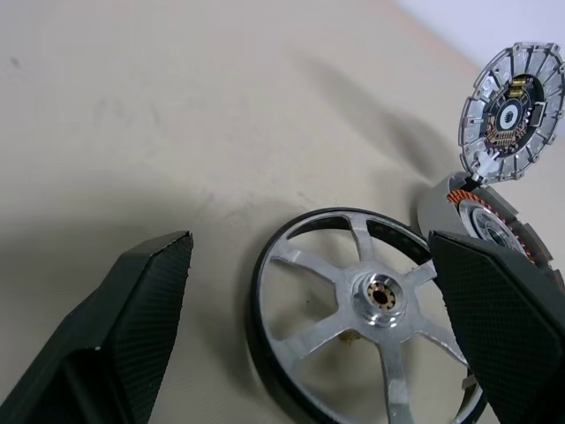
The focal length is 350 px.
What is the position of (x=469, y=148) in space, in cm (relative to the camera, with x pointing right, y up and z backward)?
(11.9, 4.2, -22.2)

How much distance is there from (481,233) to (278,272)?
0.416 feet

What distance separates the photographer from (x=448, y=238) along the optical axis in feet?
0.300

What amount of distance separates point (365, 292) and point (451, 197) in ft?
0.423

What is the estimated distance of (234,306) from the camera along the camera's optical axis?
4.83 inches

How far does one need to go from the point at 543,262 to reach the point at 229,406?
214 mm

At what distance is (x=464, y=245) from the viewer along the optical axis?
0.084 m

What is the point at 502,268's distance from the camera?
70 millimetres

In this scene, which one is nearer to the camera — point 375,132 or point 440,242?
point 440,242

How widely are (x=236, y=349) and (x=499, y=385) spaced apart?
0.244 ft

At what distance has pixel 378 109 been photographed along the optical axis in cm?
28.6

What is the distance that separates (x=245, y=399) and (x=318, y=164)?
0.422ft

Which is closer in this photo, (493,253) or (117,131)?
(493,253)

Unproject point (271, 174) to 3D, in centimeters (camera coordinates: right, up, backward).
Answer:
(-0.6, 2.0, -17.4)

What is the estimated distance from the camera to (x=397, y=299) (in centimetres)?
11.9

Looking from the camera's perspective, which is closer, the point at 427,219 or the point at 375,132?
the point at 427,219

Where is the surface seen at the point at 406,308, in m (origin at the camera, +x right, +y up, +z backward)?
(0.042, -0.033, -0.119)

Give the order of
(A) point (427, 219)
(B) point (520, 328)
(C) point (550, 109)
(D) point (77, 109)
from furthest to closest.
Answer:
(C) point (550, 109) → (A) point (427, 219) → (D) point (77, 109) → (B) point (520, 328)

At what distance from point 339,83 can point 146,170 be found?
0.628ft

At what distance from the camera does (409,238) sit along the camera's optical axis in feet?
0.479

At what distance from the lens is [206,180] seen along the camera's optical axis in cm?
15.0

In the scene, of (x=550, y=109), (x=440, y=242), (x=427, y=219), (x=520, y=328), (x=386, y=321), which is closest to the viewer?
(x=520, y=328)

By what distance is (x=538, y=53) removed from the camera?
0.214 m
